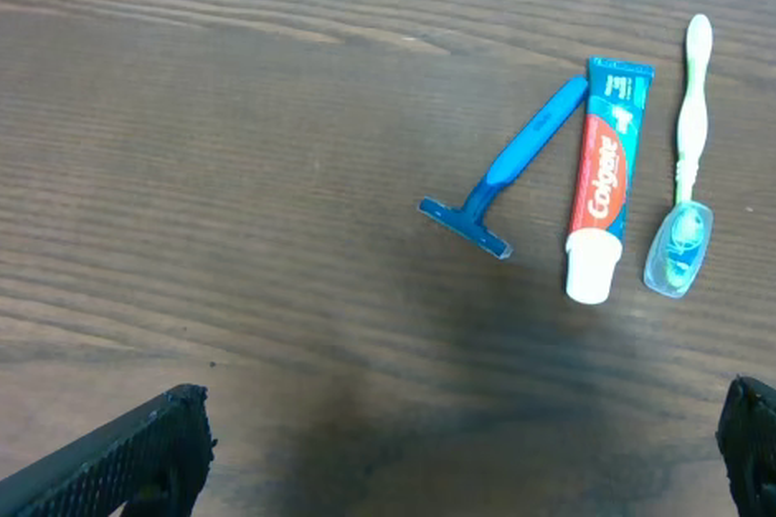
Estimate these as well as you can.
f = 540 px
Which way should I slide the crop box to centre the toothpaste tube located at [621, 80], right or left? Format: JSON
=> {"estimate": "right"}
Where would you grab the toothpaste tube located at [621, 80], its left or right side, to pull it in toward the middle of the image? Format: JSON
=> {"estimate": "left"}
